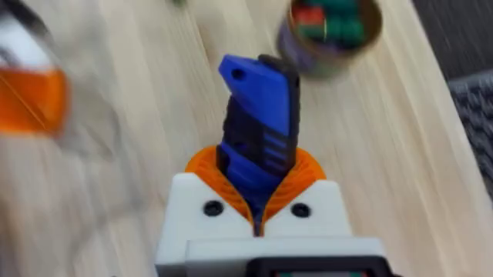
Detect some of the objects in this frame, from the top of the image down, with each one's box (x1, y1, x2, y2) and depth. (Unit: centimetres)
- round container: [277, 0, 383, 76]; 39.6 cm
- red object: [293, 6, 325, 25]; 41.3 cm
- green object: [341, 18, 365, 47]; 40.8 cm
- green object: [297, 25, 327, 42]; 40.5 cm

